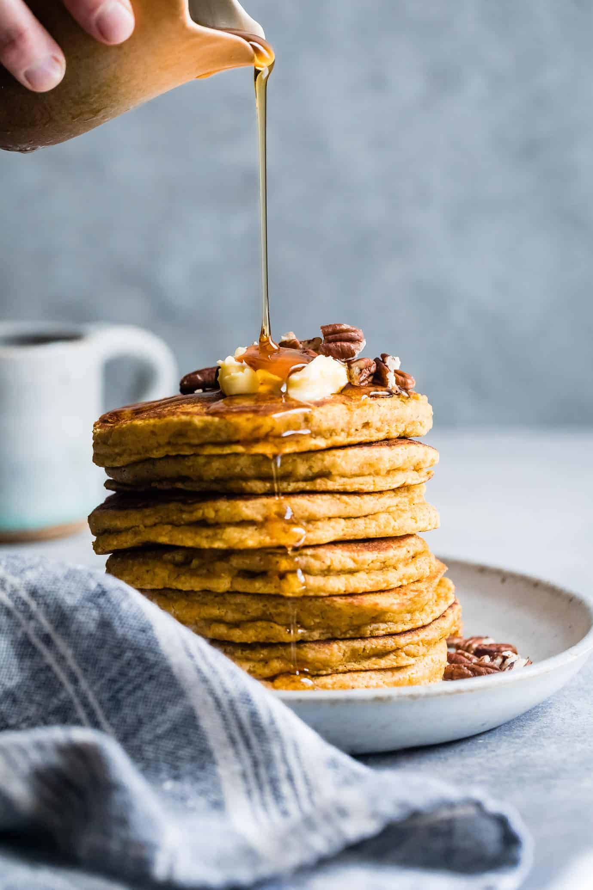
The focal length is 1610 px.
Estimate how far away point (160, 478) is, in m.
0.481
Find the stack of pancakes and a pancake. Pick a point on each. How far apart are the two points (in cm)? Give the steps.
Stack of pancakes: at (284, 530), depth ≈ 45.7 cm
Pancake: at (275, 530), depth ≈ 45.7 cm
Difference across the image ≈ 0.3 cm
Depth difference = 45.7 - 45.7 = 0.0 cm
Straight-line distance = √(difference across the image² + depth difference²) = √(0.3² + 0.0²) = 0.3 cm
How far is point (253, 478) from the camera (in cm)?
46.4
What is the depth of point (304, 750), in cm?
37.6
